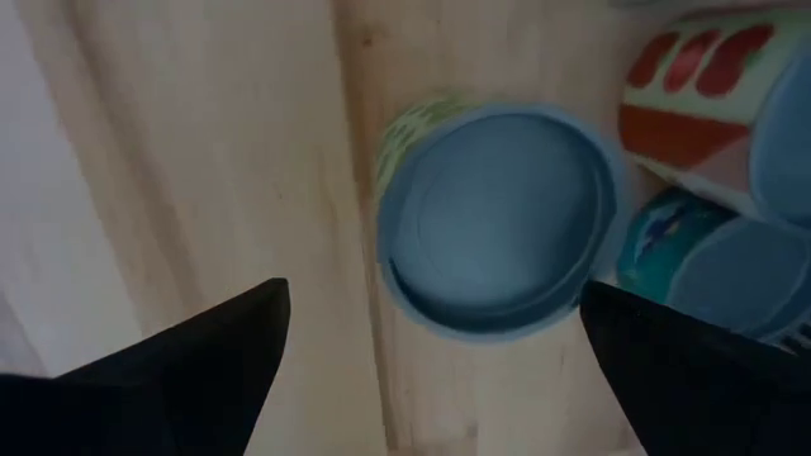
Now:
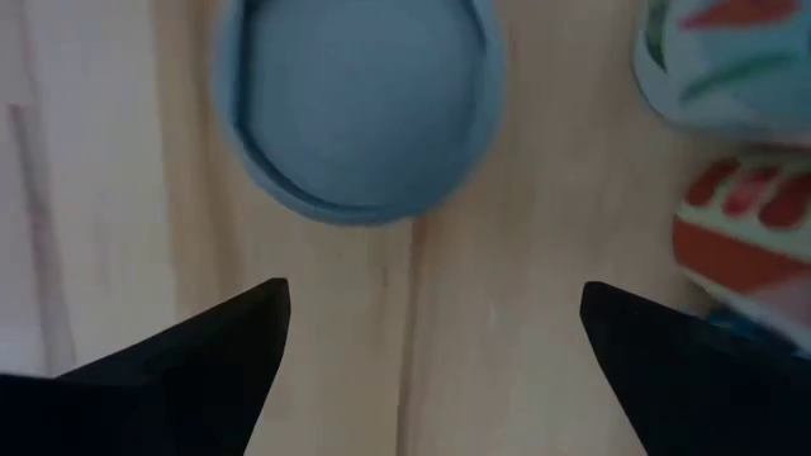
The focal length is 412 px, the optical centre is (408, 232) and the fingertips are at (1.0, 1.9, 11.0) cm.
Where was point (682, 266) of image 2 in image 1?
[630, 152]
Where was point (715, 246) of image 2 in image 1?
[658, 125]
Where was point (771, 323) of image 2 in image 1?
[711, 192]
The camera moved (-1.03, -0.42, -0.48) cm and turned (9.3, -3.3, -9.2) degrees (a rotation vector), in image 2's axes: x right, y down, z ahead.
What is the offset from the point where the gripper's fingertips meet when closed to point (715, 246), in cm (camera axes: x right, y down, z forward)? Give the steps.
In image 1: (658, 125)
Lens distortion: small
Without the rotation = (658, 125) rotated by (-9.3, 3.3, 9.2) degrees = (695, 235)
Parallax in x = 695 − 715 = -20 px
Pixels from centre = 695 − 408 = 287 px
Depth = (focal length × move right − pixels from centre × move ahead) ÷ parallax = (412 × (-1.03) − 287 × (-0.48)) ÷ (-20) = (-424.36 − (-137.76)) ÷ (-20) = -286.6 ÷ (-20) = 14.3 cm
Right of the camera = (x − centre x) × depth ÷ focal length = (715 − 408) × 14.3 ÷ 412 = 10.7 cm
Down from the camera = (y − centre y) × depth ÷ focal length = (246 − 232) × 14.3 ÷ 412 = 0.5 cm
Offset = (right, down, depth) − fingertips = (10.7, 0.5, 14.3) − (1.0, 1.9, 11.0) = (9.7, -1.4, 3.3) cm
Between the fingers? no
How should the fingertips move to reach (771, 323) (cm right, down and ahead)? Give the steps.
In image 1: (711, 192)
Lens distortion: small
Without the rotation = (711, 192) rotated by (-9.3, 3.3, 9.2) degrees = (749, 312)
Parallax in x = 749 − 771 = -22 px
Pixels from centre = 749 − 408 = 341 px
Depth = (focal length × move right − pixels from centre × move ahead) ÷ parallax = (412 × (-1.03) − 341 × (-0.48)) ÷ (-22) = (-424.36 − (-163.68)) ÷ (-22) = -260.68 ÷ (-22) = 11.8 cm
Right of the camera = (x − centre x) × depth ÷ focal length = (771 − 408) × 11.8 ÷ 412 = 10.4 cm
Down from the camera = (y − centre y) × depth ÷ focal length = (323 − 232) × 11.8 ÷ 412 = 2.6 cm
Offset = (right, down, depth) − fingertips = (10.4, 2.6, 11.8) − (1.0, 1.9, 11.0) = (9.4, 0.7, 0.8) cm
Between the fingers? no
